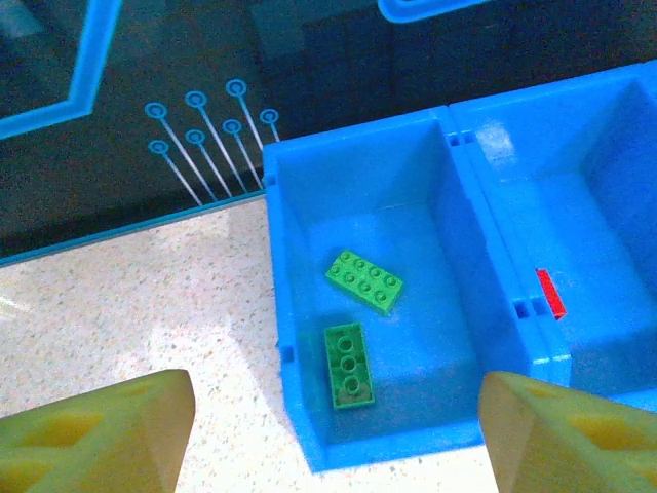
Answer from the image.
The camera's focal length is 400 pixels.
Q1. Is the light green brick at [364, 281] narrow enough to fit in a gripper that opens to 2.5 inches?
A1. yes

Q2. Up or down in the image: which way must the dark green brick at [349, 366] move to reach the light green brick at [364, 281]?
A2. up

